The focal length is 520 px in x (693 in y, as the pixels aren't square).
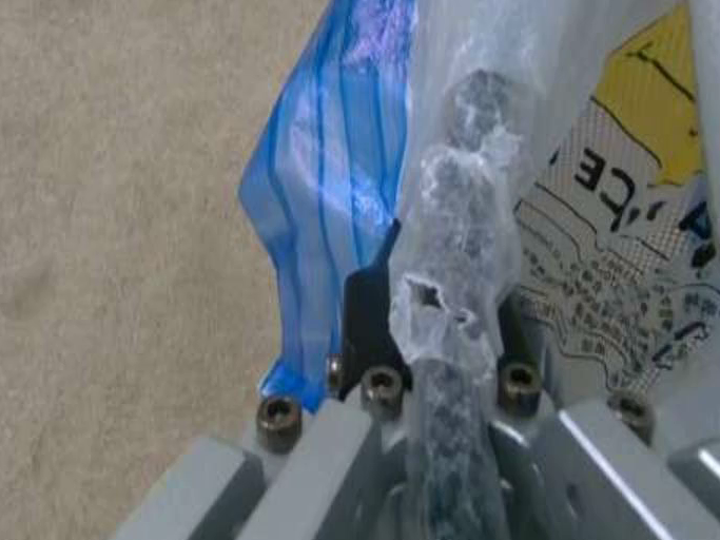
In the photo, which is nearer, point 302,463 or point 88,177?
point 302,463

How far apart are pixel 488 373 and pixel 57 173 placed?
515 mm

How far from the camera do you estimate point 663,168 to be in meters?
0.197

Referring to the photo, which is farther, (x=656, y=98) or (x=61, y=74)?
(x=61, y=74)

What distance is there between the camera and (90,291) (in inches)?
18.31

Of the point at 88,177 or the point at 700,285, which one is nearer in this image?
the point at 700,285

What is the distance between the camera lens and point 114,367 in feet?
1.466

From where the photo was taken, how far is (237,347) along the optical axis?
47.1 centimetres

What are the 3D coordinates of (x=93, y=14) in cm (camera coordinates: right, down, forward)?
(-29.5, -21.3, 56.8)

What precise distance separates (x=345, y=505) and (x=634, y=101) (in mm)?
165

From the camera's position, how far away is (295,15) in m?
0.612

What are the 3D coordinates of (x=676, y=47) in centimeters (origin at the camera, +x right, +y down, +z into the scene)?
(10.6, -5.6, 16.8)

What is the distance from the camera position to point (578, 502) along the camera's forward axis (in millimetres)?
86

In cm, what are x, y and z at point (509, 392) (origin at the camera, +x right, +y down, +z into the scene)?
(3.0, 1.8, 10.1)

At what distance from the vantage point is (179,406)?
1.462 ft

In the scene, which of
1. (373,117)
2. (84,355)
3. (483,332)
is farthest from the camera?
(84,355)

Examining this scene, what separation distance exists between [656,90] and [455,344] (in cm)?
13.1

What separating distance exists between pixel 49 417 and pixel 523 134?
17.39 inches

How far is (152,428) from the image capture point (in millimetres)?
435

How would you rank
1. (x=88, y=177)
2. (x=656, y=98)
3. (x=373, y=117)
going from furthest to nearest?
1. (x=88, y=177)
2. (x=656, y=98)
3. (x=373, y=117)

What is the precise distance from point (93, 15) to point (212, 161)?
0.196m

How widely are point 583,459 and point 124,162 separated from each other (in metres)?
0.519

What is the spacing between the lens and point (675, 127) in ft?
0.609
